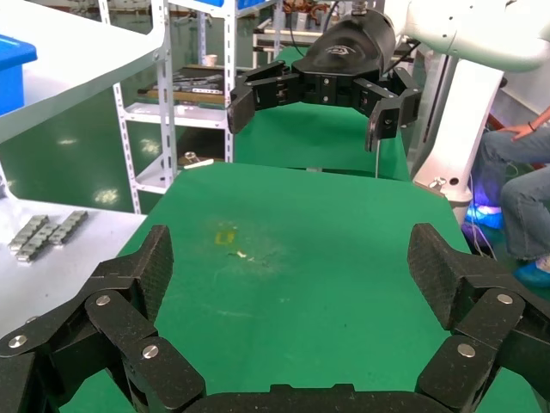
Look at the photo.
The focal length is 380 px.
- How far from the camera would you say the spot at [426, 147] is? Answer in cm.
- 159.7 cm.
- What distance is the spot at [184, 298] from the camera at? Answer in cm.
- Depth: 48.9 cm.
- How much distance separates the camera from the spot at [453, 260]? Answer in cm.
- The spot at [453, 260] sits about 12.7 cm away.
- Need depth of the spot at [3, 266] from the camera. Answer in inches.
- Somewhere near 24.9 in.
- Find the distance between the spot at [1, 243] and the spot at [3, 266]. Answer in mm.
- ~71 mm
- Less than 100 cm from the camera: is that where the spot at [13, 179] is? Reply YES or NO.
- NO.
